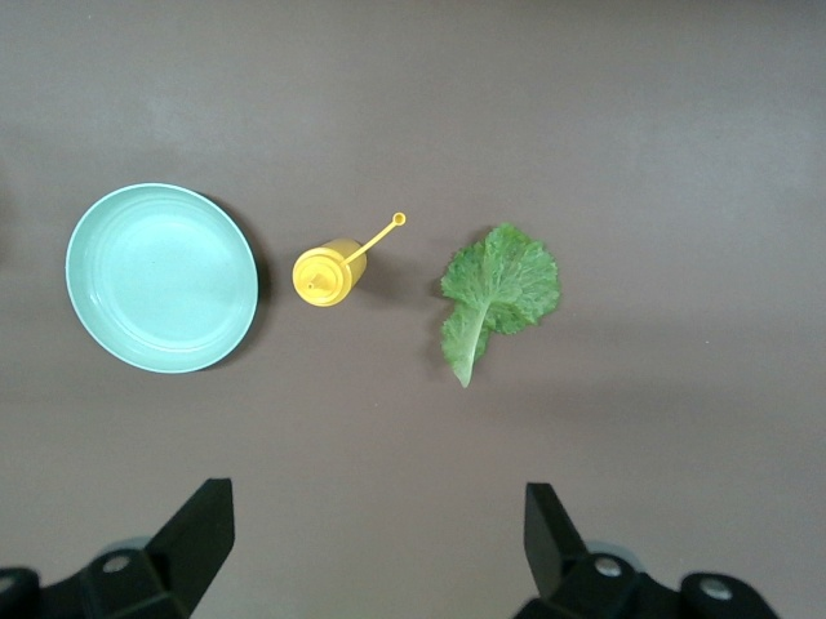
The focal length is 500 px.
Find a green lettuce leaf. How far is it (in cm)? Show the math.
Pixel: (498, 289)
Endpoints: (442, 337), (543, 248)
Apparent size = √((543 − 442)² + (337 − 248)²) = 135 px
Real size ≈ 14.3 cm
Distance from the camera = focal length × real size ÷ apparent size = 500 × 14.3 ÷ 135 = 53.0 cm
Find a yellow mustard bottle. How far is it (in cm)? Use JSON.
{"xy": [328, 271], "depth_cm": 38.7}
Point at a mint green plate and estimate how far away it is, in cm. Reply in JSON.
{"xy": [163, 276], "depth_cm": 53.4}
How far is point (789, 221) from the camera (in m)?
0.532
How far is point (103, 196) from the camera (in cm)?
52.2
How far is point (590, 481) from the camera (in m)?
0.593
